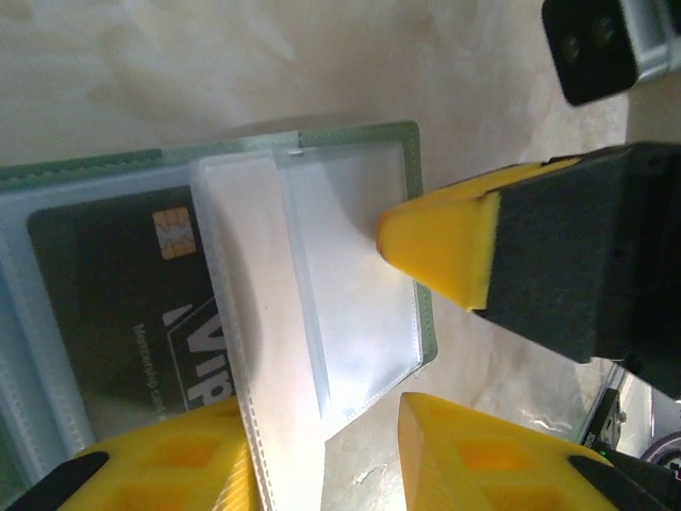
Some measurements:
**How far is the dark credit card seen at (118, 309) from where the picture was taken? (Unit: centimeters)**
That's 9.0 centimeters.

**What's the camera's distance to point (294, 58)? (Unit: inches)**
Around 5.3 inches.

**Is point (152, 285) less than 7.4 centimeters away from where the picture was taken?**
Nope.

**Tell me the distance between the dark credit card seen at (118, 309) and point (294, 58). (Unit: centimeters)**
Approximately 9.3 centimeters.

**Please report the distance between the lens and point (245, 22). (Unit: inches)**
Roughly 4.8 inches.

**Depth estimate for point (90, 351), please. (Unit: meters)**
Point (90, 351) sits about 0.088 meters away.

